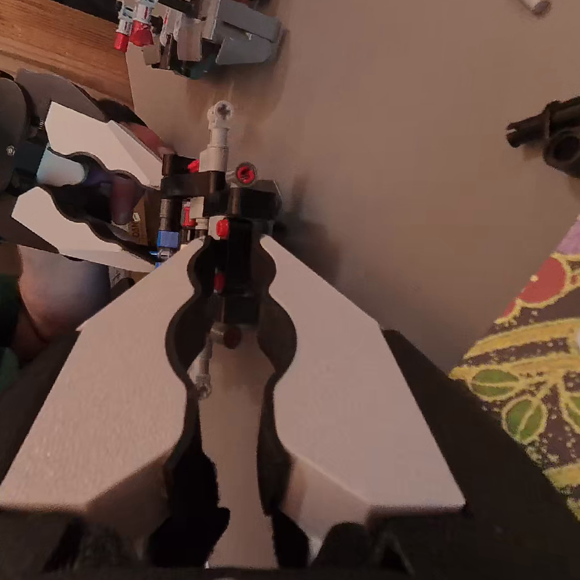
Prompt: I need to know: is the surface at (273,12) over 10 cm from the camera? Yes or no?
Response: Yes.

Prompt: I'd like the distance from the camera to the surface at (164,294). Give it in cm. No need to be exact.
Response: 10 cm or so.

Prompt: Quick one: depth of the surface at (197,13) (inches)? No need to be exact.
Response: The camera is 8 in from the surface at (197,13).

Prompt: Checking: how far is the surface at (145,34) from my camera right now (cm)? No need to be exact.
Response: The surface at (145,34) sits about 18 cm away.

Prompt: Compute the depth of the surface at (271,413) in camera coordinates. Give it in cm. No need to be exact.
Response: Looks like 8 cm.

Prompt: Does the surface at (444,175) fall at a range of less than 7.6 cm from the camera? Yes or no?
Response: No.

